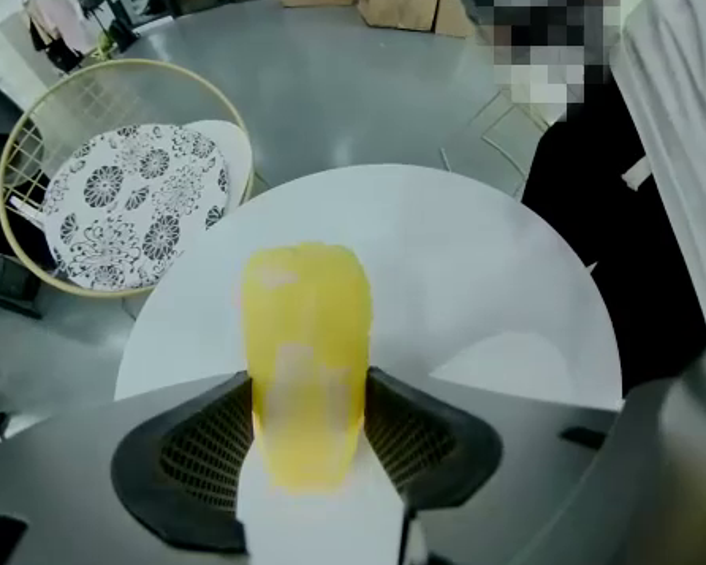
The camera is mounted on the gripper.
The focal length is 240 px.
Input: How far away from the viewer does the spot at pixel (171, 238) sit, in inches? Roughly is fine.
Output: Approximately 14 inches
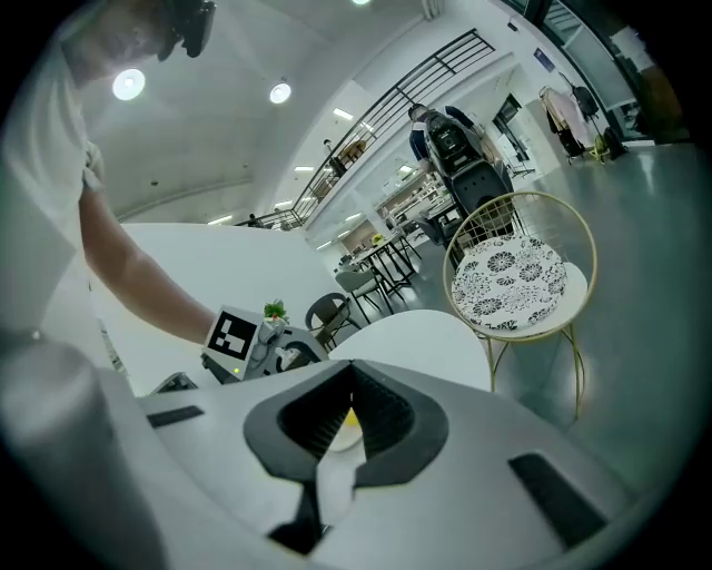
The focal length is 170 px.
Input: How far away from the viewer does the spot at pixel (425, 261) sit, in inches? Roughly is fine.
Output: Approximately 117 inches
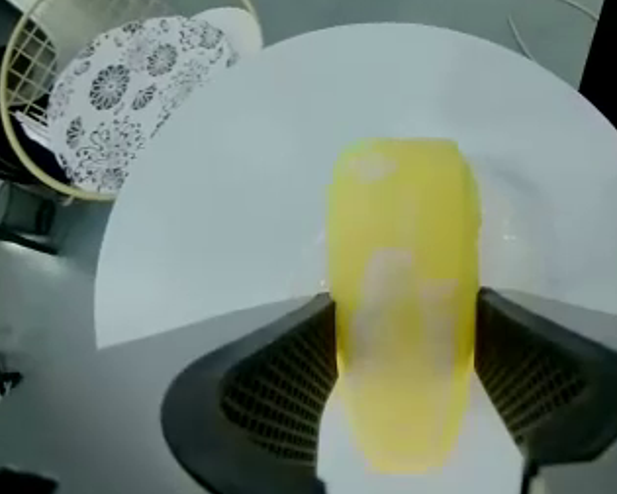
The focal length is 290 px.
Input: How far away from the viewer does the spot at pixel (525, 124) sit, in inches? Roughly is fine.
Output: Approximately 6 inches
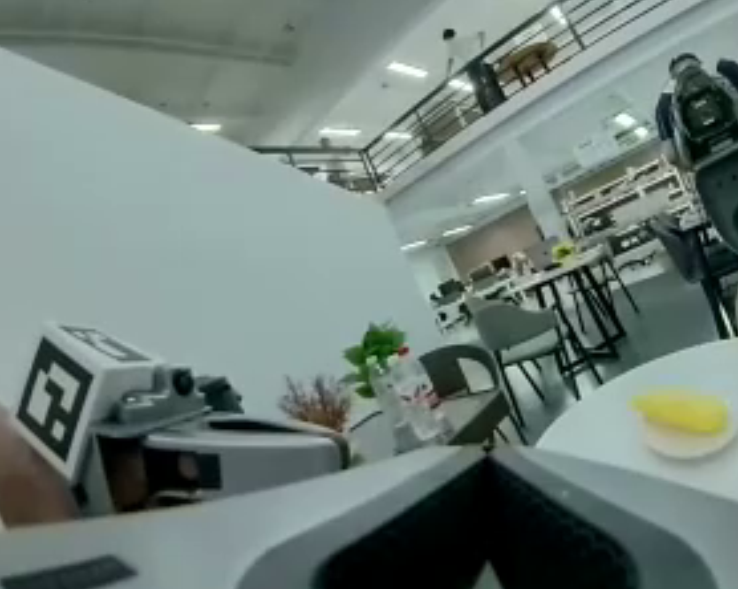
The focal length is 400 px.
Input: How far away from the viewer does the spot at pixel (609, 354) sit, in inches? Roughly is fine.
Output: Approximately 98 inches
